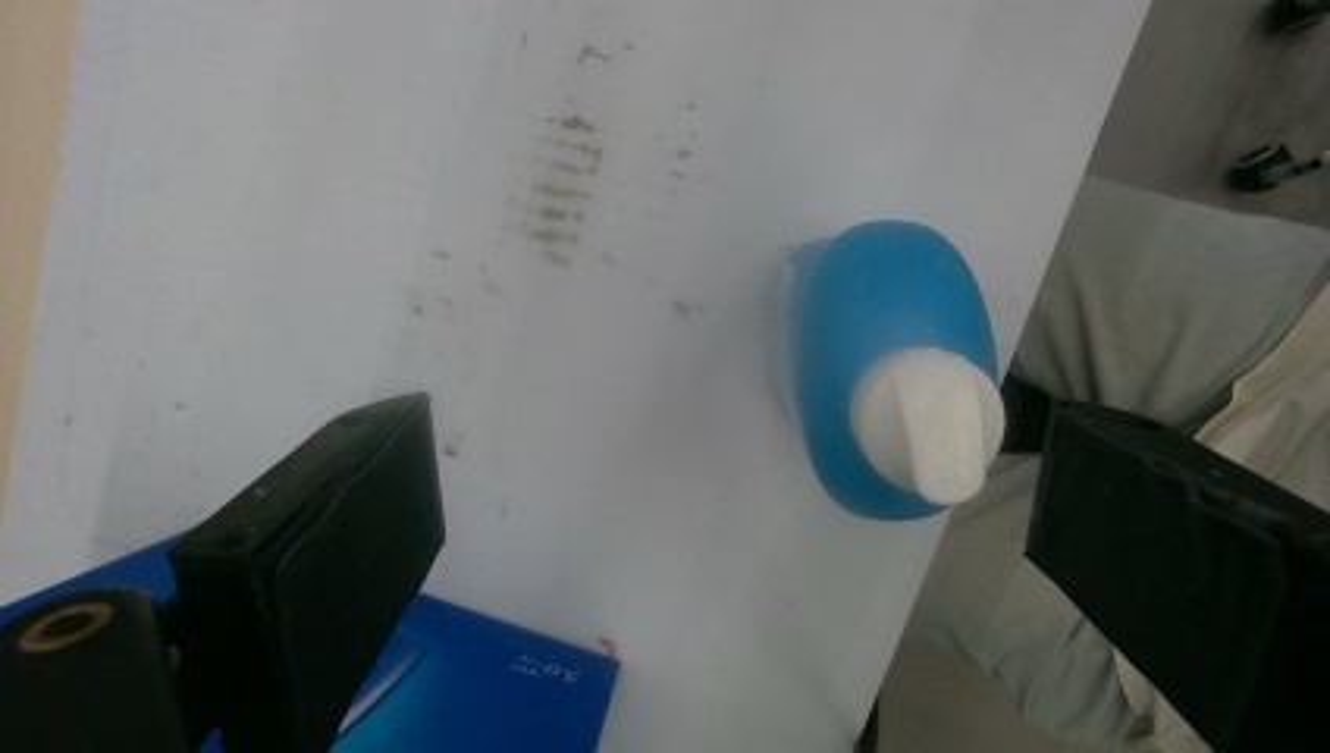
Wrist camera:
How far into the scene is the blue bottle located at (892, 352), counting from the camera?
About 166mm.
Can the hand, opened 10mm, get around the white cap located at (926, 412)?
No.
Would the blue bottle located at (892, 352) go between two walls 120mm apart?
Yes.
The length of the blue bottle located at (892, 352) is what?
About 81mm.
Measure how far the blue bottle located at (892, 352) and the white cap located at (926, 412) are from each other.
About 22mm.
